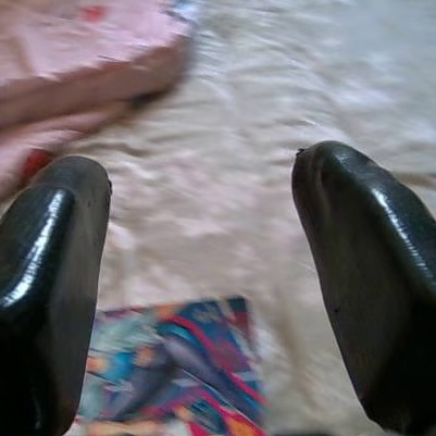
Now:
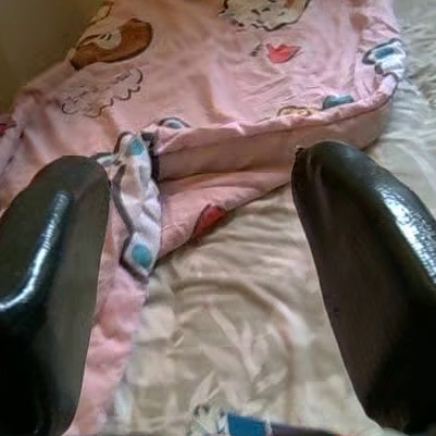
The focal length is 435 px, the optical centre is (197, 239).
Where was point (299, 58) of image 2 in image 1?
[111, 16]
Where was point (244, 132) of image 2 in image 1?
[57, 79]
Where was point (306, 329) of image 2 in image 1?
[129, 236]
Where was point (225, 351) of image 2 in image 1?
hidden
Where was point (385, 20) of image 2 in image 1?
out of view
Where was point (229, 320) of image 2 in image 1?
hidden
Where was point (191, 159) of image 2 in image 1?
[8, 110]
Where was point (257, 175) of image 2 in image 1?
[76, 118]
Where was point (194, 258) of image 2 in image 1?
hidden
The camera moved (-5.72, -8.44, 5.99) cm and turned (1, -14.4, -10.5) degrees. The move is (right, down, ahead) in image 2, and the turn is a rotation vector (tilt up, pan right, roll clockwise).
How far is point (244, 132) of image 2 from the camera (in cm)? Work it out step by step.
Match in image 1: (57, 79)
Lens distortion: small
Corrected for the turn = (57, 79) rotated by (-1, 14.4, 10.5) degrees = (200, 81)
Shift in y = 81 - 132 = -51 px
Pixels from centre = 81 - 239 = -158 px
Depth = (focal length * move down - pixels from centre * move ahead) / shift = (435 * (-8.44) - (-158) * 5.99) / (-51) = (-3671.4 - (-946.42)) / (-51) = -2724.98 / (-51) = 53.4 cm
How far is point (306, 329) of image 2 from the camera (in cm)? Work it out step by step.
Match in image 1: (129, 236)
Lens distortion: small
Corrected for the turn = (129, 236) rotated by (-1, 14.4, 10.5) degrees = (239, 241)
Shift in y = 241 - 329 = -88 px
Pixels from centre = 241 - 239 = 2 px
Depth = (focal length * move down - pixels from centre * move ahead) / shift = (435 * (-8.44) - 2 * 5.99) / (-88) = (-3671.4 - 11.98) / (-88) = -3683.38 / (-88) = 41.9 cm
